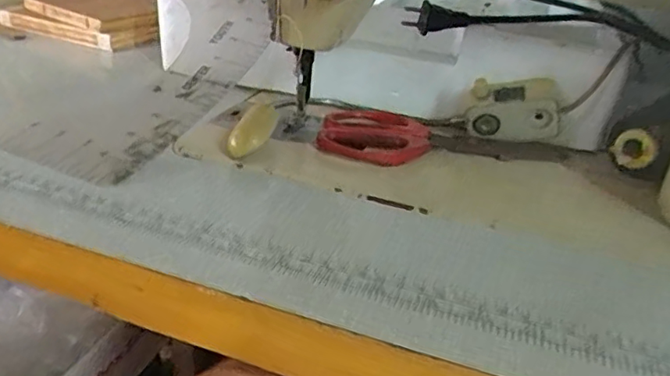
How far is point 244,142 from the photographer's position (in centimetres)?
36.8

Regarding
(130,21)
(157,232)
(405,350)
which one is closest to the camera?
(405,350)

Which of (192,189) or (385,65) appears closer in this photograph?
(192,189)

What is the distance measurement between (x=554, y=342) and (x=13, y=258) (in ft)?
0.897

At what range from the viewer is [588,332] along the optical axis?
0.814ft

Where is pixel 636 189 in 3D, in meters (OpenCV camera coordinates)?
(0.210, 0.001, 0.391)

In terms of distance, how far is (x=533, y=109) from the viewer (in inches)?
15.89

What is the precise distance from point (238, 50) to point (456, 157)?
7.60 inches

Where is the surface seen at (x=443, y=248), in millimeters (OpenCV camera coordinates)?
(60, 33, 306)

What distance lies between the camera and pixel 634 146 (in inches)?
15.67

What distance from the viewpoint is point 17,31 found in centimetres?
62.9

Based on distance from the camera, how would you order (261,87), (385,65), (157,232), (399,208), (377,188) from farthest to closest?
1. (261,87)
2. (385,65)
3. (377,188)
4. (399,208)
5. (157,232)

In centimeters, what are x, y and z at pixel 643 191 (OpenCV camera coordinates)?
(21.4, 0.2, 38.8)

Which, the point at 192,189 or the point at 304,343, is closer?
the point at 304,343

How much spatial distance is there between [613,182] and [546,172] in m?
0.046

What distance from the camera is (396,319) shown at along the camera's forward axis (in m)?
0.253

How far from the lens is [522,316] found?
25.6 centimetres

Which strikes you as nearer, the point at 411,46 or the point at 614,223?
the point at 614,223

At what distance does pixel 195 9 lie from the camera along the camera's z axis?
1.587 feet

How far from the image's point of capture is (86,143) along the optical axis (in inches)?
14.63

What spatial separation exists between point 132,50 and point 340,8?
0.312m

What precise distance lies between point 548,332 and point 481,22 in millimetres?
289

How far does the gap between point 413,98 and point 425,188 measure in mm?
122
